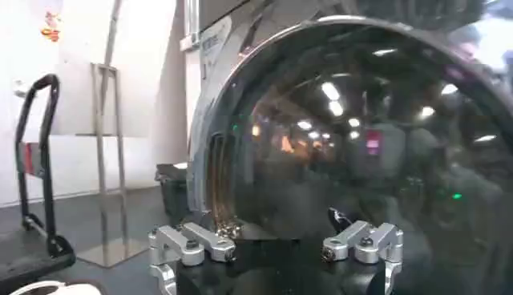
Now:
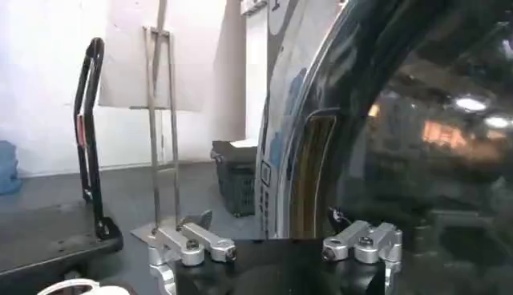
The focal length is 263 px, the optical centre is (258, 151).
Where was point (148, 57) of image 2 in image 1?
[96, 89]
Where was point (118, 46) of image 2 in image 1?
[67, 79]
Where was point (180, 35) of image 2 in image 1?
[126, 70]
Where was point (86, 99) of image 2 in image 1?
[42, 127]
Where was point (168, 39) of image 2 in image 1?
[115, 74]
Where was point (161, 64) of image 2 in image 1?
[108, 95]
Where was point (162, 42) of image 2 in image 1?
[109, 76]
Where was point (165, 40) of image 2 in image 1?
[112, 75]
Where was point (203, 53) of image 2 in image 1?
[148, 85]
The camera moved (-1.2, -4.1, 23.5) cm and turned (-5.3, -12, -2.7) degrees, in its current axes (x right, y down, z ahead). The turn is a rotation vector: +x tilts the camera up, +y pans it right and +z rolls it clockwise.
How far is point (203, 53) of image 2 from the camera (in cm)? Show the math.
In image 1: (148, 85)
Lens distortion: small
Without the rotation = (148, 85) rotated by (5.3, 12, 2.7) degrees = (210, 60)
Parallax in x = 210 - 203 = 7 px, too small to triangulate
Depth by eye: about 148.6 cm
